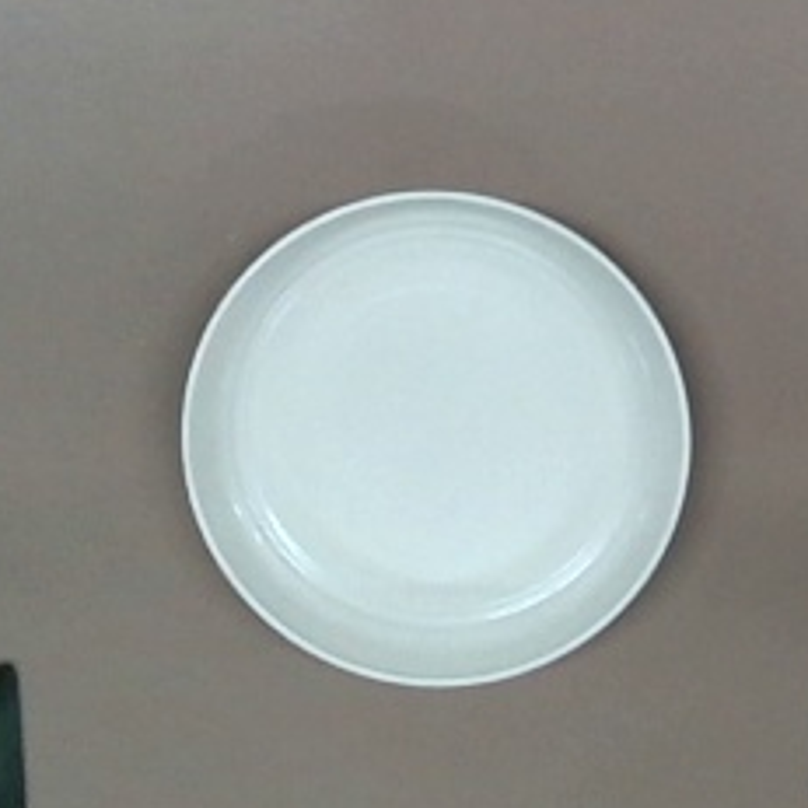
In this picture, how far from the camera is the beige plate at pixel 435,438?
54.7 cm
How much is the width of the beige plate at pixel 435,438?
19.9 cm
